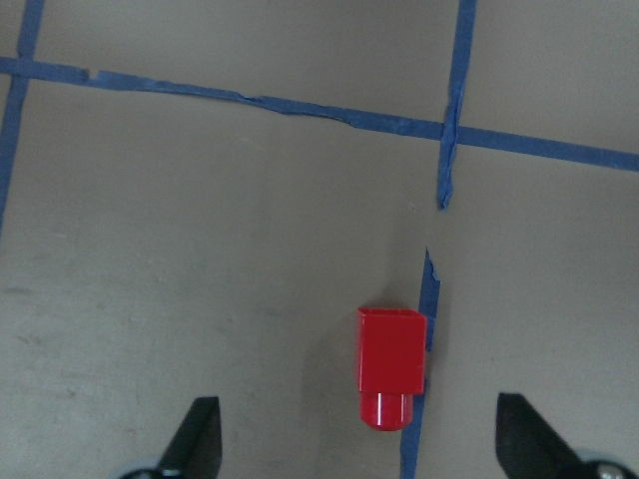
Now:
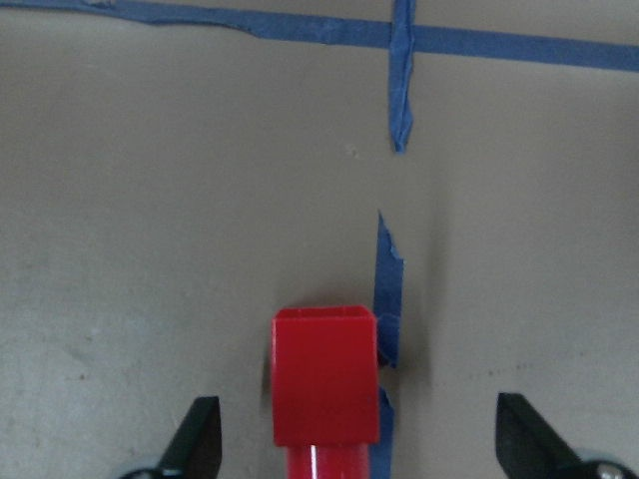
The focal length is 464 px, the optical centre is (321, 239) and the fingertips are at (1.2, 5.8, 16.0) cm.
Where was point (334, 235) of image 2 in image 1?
[396, 261]
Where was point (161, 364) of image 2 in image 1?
[276, 339]
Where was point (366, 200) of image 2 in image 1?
[419, 240]
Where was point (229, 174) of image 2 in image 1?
[329, 217]
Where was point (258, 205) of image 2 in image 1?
[346, 238]
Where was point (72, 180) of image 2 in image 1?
[224, 214]
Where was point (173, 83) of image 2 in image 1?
[296, 154]
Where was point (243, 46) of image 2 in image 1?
[344, 132]
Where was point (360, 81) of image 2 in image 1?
[420, 161]
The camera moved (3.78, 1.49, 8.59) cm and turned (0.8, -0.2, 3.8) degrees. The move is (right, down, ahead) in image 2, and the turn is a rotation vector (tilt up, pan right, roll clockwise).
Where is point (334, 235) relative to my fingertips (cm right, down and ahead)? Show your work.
Match in image 1: (396, 261)
Lens distortion: small
Without the rotation = (396, 261) rotated by (-0.8, 0.2, -3.8) degrees = (399, 262)
Shift in x = 399 - 334 = 65 px
Pixels from centre = 399 - 321 = 78 px
Depth = (focal length · move right - pixels from centre · move ahead) / shift = (464 · 3.78 - 78 · 8.59) / 65 = (1753.92 - 670.02) / 65 = 1083.9 / 65 = 16.7 cm
Right of the camera = (x - centre x) · depth / focal length = (334 - 321) · 16.7 / 464 = 0.5 cm
Down from the camera = (y - centre y) · depth / focal length = (235 - 239) · 16.7 / 464 = -0.1 cm
From the fingertips = (right, down, depth) - fingertips = (0.5, -0.1, 16.7) - (1.2, 5.8, 16.0) = (-0.7, -5.9, 0.7) cm
Is that point where the fingertips would close? no
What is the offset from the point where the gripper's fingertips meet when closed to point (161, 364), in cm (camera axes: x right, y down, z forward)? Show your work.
Match in image 1: (276, 339)
Lens distortion: small
Without the rotation = (276, 339) rotated by (-0.8, 0.2, -3.8) degrees = (284, 348)
Shift in x = 284 - 161 = 123 px
Pixels from centre = 284 - 321 = -37 px
Depth = (focal length · move right - pixels from centre · move ahead) / shift = (464 · 3.78 - (-37) · 8.59) / 123 = (1753.92 - (-317.83)) / 123 = 2071.75 / 123 = 16.8 cm
Right of the camera = (x - centre x) · depth / focal length = (161 - 321) · 16.8 / 464 = -5.8 cm
Down from the camera = (y - centre y) · depth / focal length = (364 - 239) · 16.8 / 464 = 4.5 cm
From the fingertips = (right, down, depth) - fingertips = (-5.8, 4.5, 16.8) - (1.2, 5.8, 16.0) = (-7.0, -1.3, 0.8) cm
Is that point where the fingertips would close? no
